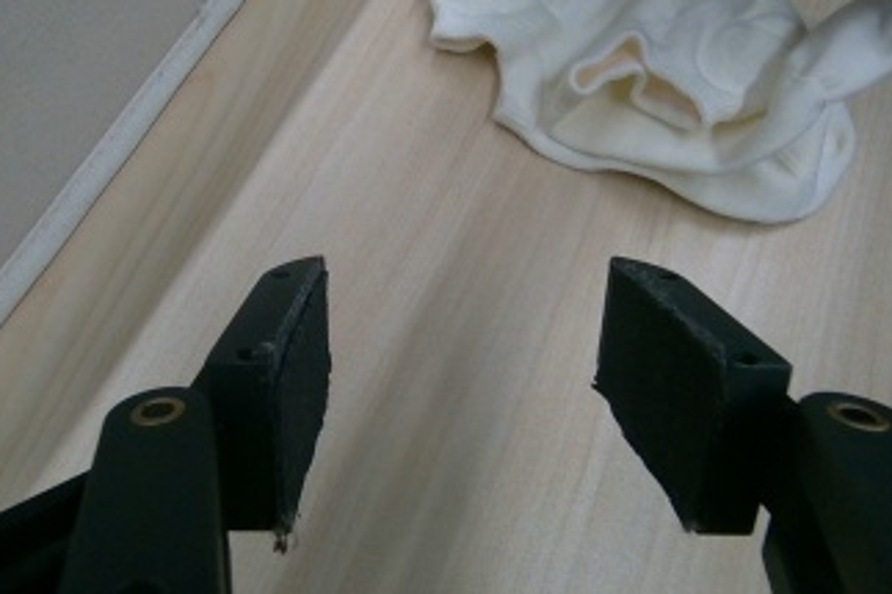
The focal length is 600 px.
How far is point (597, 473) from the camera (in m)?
0.16
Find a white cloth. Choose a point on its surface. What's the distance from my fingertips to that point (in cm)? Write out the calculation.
Where the fingertips would meet: at (465, 302), depth ~ 11.4 cm
White cloth: at (672, 81), depth ~ 18.1 cm
Forward = object depth - fingertip depth = 18.1 - 11.4 = 6.7 cm
Right of the fingertips ~ 6.8 cm
Down from the fingertips ~ -6.2 cm
Straight-line distance = sqrt(forward**2 + right**2 + down**2) = sqrt(6.7**2 + 6.8**2 + (-6.2)**2) = 11.4 cm
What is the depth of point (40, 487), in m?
0.15
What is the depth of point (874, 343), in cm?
17.7
